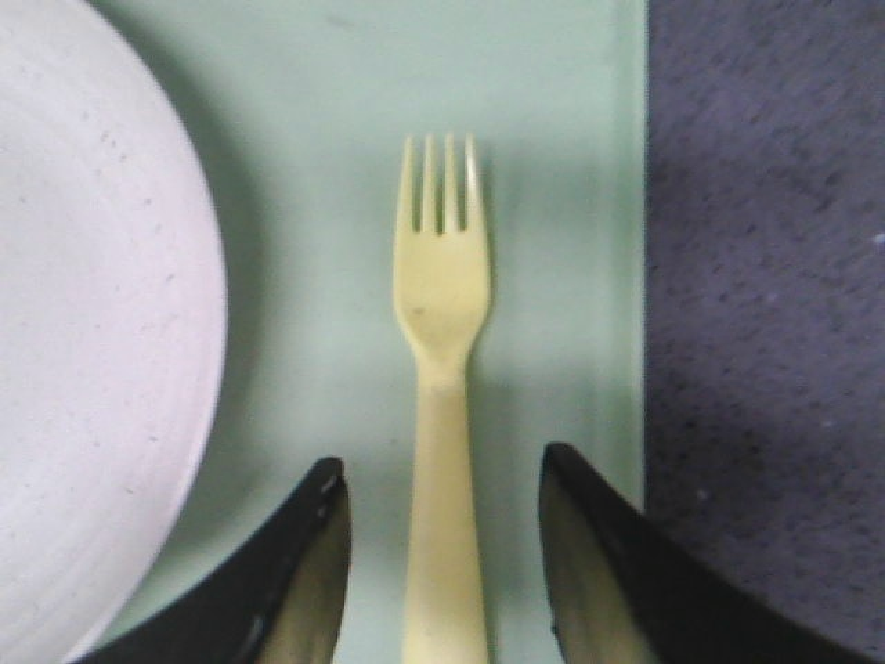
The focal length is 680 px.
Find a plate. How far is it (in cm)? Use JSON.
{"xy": [112, 273], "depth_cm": 17.8}
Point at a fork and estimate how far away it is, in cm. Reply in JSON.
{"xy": [440, 252], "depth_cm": 18.1}
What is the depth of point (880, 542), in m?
0.180
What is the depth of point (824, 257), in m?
0.192
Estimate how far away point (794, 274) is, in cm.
19.0
